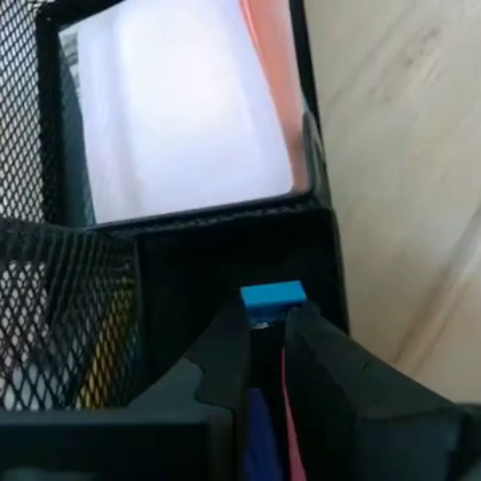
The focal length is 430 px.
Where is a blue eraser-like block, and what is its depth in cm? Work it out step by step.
Location: (269, 299)
Edge pixels: (246, 307), (306, 298)
Apparent span = sqrt((306 - 246)**2 + (307 - 298)**2) = 61 px
Real span ~ 1.5 cm
Distance = focal length * real span / apparent span = 430 * 1.5 / 61 = 10.6 cm
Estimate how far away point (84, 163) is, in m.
0.16
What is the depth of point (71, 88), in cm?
16.8
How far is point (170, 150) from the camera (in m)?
0.15
